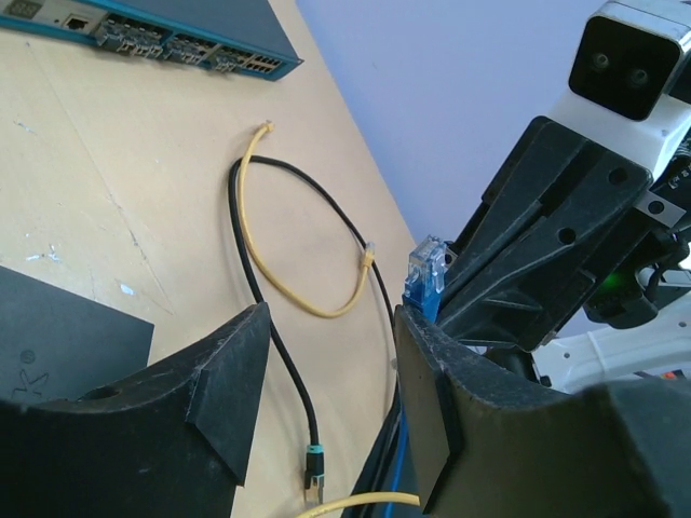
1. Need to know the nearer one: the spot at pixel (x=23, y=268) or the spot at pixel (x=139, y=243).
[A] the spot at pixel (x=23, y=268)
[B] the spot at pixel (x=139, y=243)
A
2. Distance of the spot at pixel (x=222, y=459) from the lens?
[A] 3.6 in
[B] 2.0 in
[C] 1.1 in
A
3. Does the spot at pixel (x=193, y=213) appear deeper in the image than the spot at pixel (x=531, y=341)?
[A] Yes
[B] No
A
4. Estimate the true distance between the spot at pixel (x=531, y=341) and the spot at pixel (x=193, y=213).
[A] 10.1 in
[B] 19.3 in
A
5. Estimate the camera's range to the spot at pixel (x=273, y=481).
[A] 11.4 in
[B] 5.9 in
A
